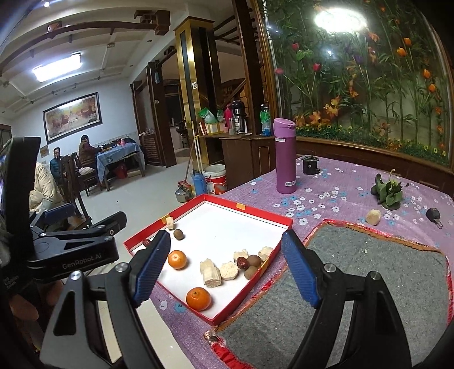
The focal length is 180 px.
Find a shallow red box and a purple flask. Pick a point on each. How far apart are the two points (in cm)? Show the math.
Shallow red box: pixel (249, 209), depth ≈ 40.9 cm
Purple flask: pixel (285, 156), depth ≈ 47.2 cm
Gap across the image ≈ 18.0 cm
Depth gap = 47.2 − 40.9 = 6.3 cm
Distance = √(gap across the image² + depth gap²) = √(18.0² + 6.3²) = 19.1 cm
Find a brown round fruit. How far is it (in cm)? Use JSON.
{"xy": [178, 235], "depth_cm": 34.4}
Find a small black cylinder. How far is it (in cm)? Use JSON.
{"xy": [309, 164], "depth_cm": 60.8}
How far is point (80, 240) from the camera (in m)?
0.095
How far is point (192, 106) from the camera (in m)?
2.171
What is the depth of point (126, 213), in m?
2.071
